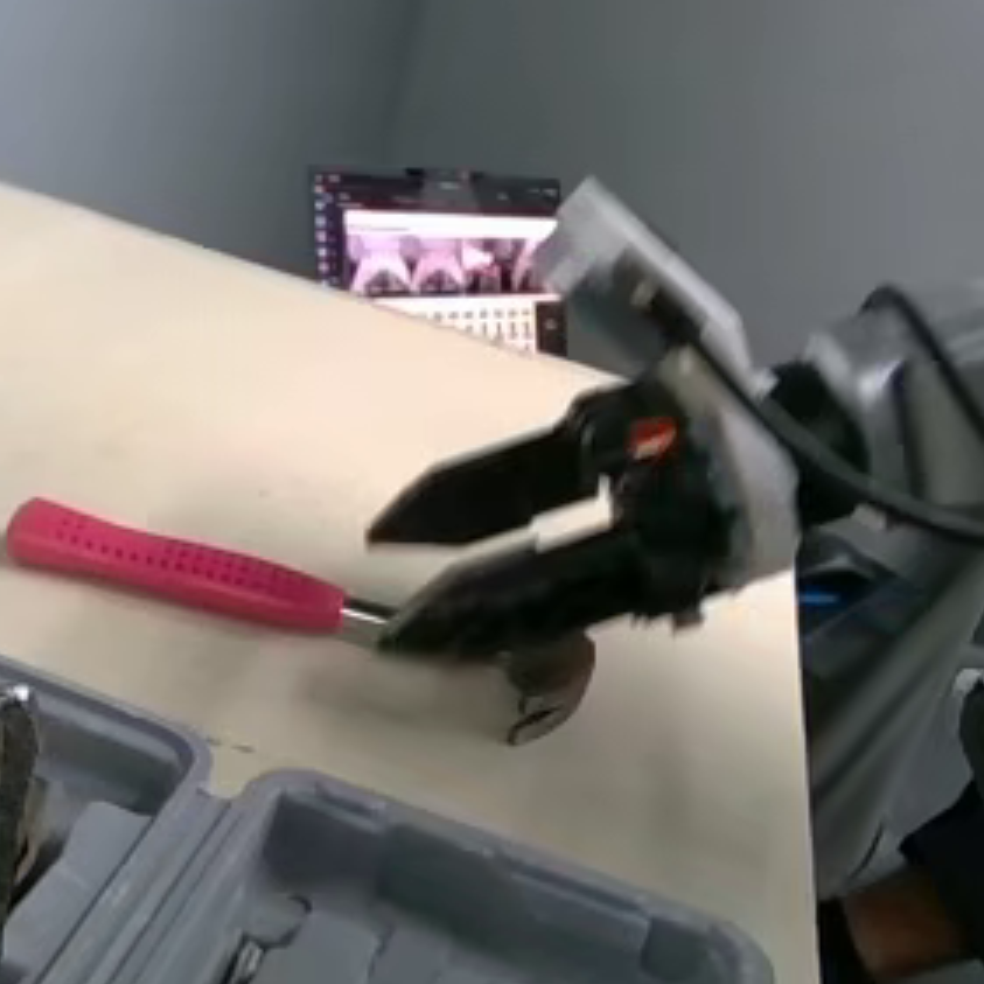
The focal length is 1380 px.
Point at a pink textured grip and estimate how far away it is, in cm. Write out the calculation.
Pixel: (47, 534)
Opposite edges: (8, 525), (340, 610)
Apparent span = √((340 - 8)² + (610 - 525)²) = 343 px
Real span ≈ 9.8 cm
Distance from the camera = focal length × real span / apparent span = 1380 × 9.8 / 343 = 39.4 cm
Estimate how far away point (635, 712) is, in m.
0.402
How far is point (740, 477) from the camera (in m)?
0.326
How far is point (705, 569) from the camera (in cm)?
34.1
